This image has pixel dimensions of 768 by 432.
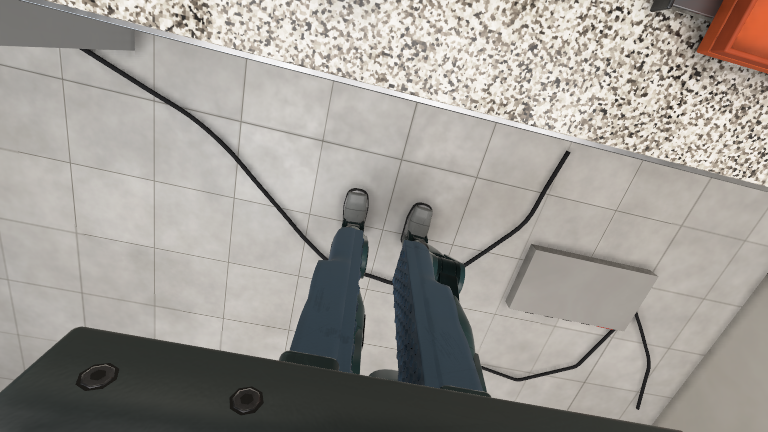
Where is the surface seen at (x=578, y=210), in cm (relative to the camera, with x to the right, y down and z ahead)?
(78.6, -2.2, 147.1)

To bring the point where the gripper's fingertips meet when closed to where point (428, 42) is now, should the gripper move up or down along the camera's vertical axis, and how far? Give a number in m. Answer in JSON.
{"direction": "up", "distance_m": 0.196}

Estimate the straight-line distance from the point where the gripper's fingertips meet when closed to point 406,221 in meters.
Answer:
1.310

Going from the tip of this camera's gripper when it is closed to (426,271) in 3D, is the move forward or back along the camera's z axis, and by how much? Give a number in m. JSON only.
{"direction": "back", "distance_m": 0.024}

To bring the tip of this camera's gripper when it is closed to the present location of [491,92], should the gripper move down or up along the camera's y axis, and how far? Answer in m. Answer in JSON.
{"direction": "up", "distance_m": 0.151}

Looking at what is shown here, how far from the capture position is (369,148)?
53.44 inches

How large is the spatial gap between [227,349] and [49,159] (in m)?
1.048

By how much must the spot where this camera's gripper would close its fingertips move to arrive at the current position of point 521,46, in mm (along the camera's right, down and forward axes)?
(146, -194, 229)

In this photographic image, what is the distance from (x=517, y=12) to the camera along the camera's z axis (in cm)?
36.8

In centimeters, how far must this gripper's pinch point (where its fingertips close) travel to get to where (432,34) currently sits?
30.6

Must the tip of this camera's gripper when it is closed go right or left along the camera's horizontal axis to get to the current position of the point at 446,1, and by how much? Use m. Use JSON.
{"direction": "right", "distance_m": 0.065}

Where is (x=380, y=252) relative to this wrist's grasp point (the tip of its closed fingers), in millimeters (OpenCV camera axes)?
(-12, 137, 1380)

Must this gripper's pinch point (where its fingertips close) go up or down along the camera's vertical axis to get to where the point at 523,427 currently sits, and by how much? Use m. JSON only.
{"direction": "down", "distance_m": 0.019}

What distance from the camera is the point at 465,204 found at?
145.3 centimetres

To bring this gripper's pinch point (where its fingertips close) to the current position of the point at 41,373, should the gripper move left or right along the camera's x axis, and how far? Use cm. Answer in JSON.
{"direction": "left", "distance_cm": 4.5}

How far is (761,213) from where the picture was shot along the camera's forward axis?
149.1 centimetres

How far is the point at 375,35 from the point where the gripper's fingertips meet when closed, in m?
0.301

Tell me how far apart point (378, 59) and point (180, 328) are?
5.662ft

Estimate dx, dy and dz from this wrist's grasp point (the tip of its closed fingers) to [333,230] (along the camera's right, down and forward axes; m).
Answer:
(-0.204, 0.043, 1.336)

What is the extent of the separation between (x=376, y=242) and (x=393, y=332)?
479mm
